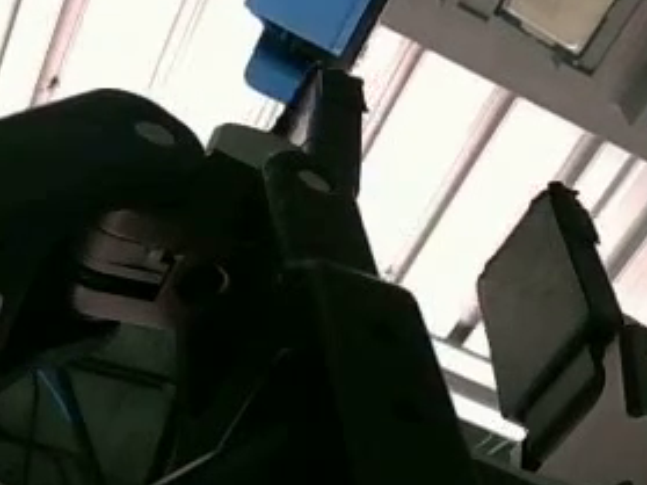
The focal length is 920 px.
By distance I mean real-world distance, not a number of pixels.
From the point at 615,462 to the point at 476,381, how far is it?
1.044ft

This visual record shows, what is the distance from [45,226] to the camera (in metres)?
0.090

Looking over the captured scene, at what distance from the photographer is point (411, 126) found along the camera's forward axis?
359mm

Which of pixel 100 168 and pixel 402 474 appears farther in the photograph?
pixel 100 168

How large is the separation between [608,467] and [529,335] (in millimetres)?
32

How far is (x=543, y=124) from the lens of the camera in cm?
35.3

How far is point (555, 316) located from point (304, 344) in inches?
2.06

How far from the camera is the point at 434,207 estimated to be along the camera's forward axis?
0.376m

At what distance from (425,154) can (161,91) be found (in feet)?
0.348

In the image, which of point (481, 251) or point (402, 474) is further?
point (481, 251)

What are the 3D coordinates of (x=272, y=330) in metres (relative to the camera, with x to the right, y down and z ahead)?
(-0.005, 0.009, 0.097)

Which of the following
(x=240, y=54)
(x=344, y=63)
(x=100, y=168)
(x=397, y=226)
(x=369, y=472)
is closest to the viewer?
(x=369, y=472)

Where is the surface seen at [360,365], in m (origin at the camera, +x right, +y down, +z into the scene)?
(0.003, 0.011, 0.083)

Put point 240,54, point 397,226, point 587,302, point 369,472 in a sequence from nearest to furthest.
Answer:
point 369,472
point 587,302
point 240,54
point 397,226

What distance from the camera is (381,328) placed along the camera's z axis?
89mm

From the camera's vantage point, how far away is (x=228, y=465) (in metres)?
0.078

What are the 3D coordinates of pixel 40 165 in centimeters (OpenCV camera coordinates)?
(-2.8, -0.8, 9.5)

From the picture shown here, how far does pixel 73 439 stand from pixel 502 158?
1301 mm

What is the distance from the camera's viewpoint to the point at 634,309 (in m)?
0.393

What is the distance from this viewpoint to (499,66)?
0.334 m

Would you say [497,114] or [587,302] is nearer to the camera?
[587,302]

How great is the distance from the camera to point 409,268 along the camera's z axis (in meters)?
0.393
